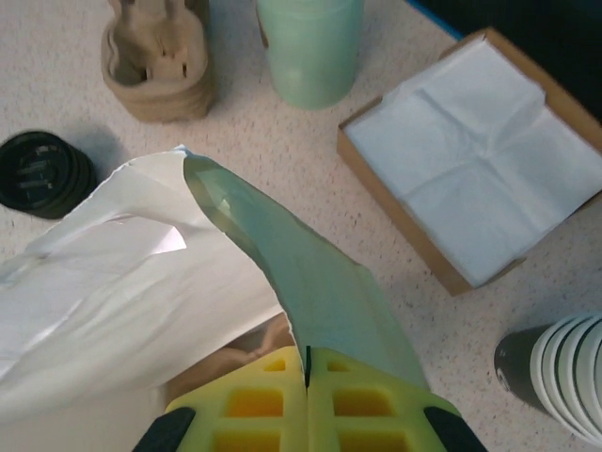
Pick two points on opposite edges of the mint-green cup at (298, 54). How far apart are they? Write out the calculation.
Real size ≈ 9.6 cm
Endpoints: (267, 54), (356, 54)
Apparent size = 356 - 267 = 89 px
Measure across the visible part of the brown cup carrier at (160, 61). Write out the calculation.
Real size ≈ 11.0 cm
Endpoints: (102, 61), (212, 61)
Apparent size = 212 - 102 = 110 px
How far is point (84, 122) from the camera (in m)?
0.46
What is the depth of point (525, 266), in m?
0.38
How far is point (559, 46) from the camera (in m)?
0.40
